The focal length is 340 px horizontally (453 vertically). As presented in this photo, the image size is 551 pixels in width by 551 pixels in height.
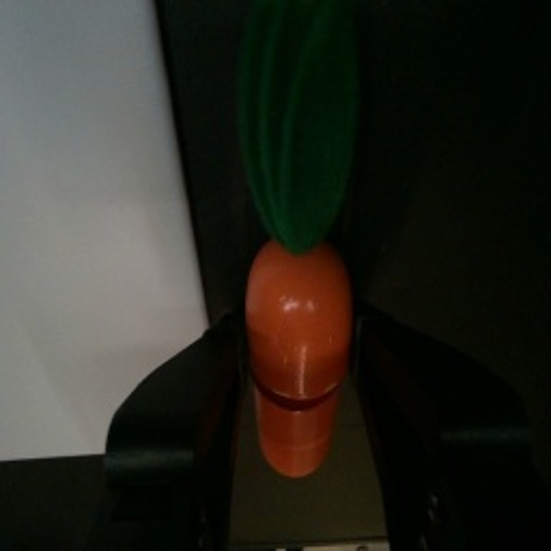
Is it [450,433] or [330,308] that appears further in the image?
[330,308]

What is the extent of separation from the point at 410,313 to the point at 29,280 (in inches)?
5.92

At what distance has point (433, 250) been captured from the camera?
12.8cm

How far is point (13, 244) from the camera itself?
0.390 ft

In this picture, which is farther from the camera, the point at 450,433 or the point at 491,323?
the point at 491,323

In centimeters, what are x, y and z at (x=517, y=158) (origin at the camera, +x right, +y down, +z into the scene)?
(8.1, -2.9, 11.2)

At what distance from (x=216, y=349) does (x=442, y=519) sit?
0.213 ft

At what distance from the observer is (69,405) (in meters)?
0.159

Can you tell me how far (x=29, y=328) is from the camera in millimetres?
136

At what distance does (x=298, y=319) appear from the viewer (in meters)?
0.104

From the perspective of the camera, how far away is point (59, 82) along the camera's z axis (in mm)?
95

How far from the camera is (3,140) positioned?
102 mm

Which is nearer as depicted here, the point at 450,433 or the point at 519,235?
the point at 450,433

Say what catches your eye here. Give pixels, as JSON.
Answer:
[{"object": "carrot", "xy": [298, 347]}]

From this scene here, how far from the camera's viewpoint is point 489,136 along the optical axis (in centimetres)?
10.8

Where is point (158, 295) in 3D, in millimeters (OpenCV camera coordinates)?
(-45, 6, 128)

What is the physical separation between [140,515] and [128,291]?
0.074 m
